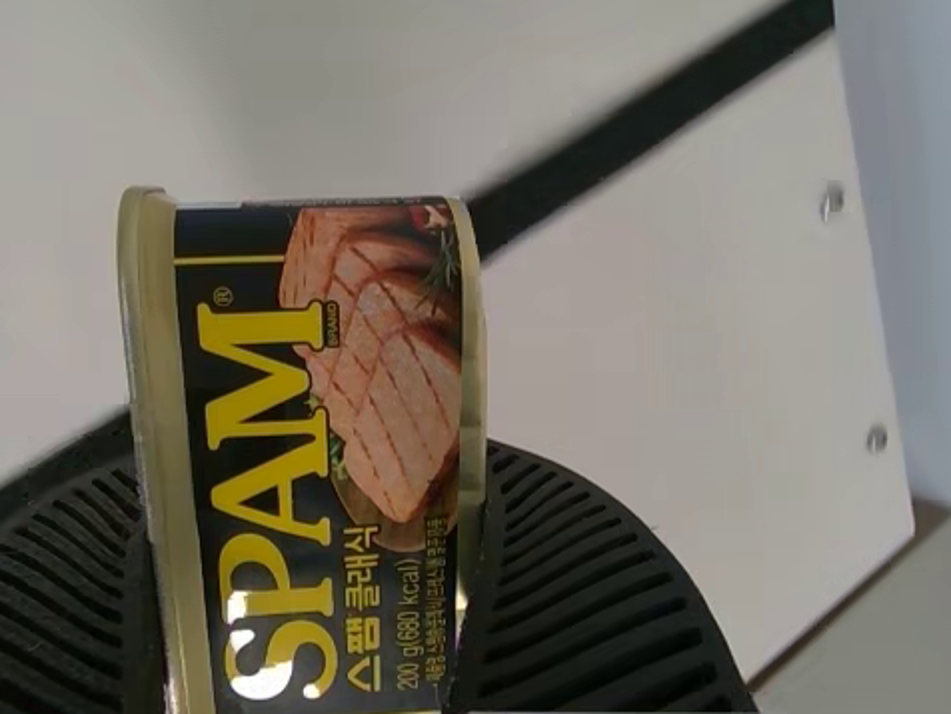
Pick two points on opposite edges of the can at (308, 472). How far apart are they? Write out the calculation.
Actual span ~ 4.4 cm
Endpoints: (142, 487), (485, 458)
Apparent span = sqrt((485 - 142)**2 + (487 - 458)**2) = 344 px
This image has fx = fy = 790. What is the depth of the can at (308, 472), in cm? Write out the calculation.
Distance from the camera = focal length * actual span / apparent span = 790 * 4.4 / 344 = 10.1 cm
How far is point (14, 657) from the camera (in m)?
0.08
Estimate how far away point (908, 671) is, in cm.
50.7
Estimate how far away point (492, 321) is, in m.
0.30
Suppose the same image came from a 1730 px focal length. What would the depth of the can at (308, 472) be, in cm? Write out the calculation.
Distance from the camera = focal length * actual span / apparent span = 1730 * 4.4 / 344 = 22.1 cm
